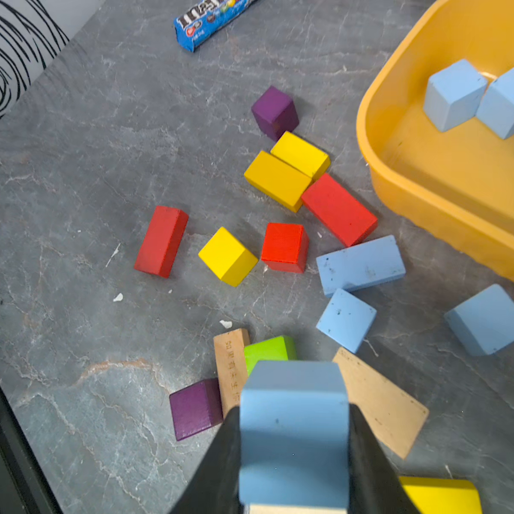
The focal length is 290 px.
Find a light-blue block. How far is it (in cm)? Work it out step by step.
Location: (293, 395)
Edges: (240, 434), (348, 435)
Apparent size = sqrt((348 - 240)^2 + (435 - 434)^2) = 108 px
Actual size ≈ 2.9 cm
Distance from the camera = focal length * actual size / apparent size = 290 * 2.9 / 108 = 7.8 cm
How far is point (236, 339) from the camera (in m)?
0.220
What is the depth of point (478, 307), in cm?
17.2
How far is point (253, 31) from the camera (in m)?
0.334
